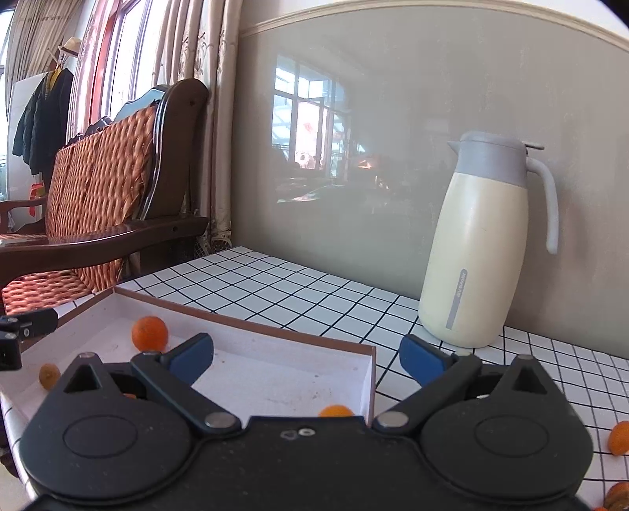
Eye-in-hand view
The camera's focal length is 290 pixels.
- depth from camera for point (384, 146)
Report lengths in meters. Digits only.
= 0.480
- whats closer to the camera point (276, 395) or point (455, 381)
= point (455, 381)
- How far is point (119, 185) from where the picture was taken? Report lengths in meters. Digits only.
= 0.619
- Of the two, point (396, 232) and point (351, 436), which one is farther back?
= point (396, 232)
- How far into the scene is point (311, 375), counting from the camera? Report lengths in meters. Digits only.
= 0.285
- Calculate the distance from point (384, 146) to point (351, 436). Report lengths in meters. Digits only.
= 0.512
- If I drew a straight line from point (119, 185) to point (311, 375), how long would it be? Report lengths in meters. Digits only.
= 0.666
